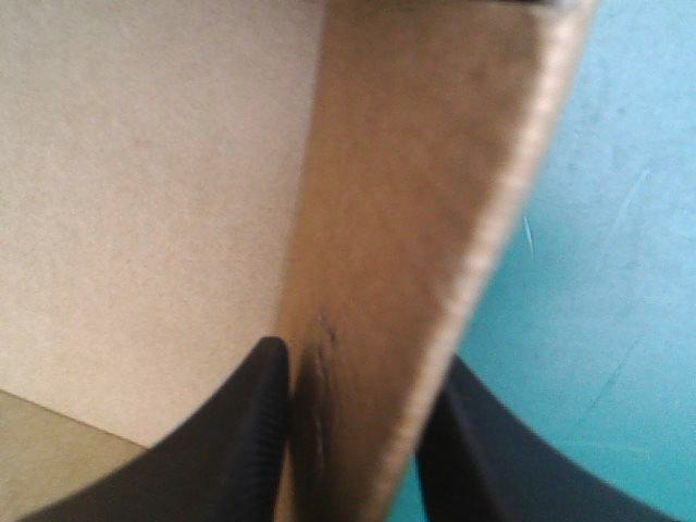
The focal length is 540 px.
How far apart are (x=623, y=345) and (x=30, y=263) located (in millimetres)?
212

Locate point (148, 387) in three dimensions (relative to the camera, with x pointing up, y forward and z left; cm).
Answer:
(-5.8, 20.8, 7.6)

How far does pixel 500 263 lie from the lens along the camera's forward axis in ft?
0.57

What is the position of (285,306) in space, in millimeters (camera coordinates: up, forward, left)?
(-23, 176, 20)

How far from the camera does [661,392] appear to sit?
0.559ft

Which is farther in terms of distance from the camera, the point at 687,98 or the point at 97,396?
the point at 97,396

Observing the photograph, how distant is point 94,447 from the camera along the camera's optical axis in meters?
0.21

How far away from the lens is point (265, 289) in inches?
7.42

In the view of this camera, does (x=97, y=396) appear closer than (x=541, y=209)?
No

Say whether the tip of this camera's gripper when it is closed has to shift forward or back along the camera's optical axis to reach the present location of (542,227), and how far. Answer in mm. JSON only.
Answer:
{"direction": "forward", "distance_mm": 46}

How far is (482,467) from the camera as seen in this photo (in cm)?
7.3

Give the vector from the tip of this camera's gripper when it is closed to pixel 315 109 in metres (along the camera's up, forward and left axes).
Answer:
(0.072, 0.046, 0.011)

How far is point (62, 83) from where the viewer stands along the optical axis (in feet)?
0.62

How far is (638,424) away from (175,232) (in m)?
0.17

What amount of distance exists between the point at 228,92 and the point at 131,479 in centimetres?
13.5

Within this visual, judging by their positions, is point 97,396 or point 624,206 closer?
point 624,206

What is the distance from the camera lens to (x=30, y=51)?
189mm

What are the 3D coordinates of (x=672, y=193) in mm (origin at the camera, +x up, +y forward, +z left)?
(13, 159, -95)

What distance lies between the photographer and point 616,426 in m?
0.18

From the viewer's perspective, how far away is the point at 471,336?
0.592 feet

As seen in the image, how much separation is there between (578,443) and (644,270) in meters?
0.06

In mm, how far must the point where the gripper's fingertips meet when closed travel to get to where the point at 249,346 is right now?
81

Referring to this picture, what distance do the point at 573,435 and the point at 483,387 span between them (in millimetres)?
104

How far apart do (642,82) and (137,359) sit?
0.639 ft

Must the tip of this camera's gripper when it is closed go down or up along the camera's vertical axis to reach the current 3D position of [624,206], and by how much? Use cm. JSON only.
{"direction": "up", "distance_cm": 4.1}
